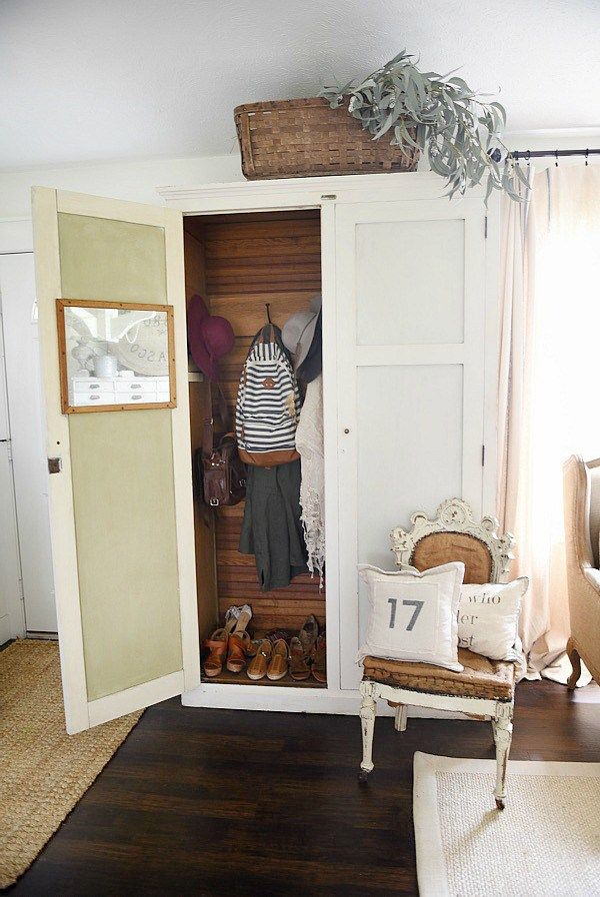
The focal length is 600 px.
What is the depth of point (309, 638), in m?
2.973
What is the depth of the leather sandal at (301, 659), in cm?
272.5
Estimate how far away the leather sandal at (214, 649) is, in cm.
282.4
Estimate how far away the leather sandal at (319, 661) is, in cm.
272.5
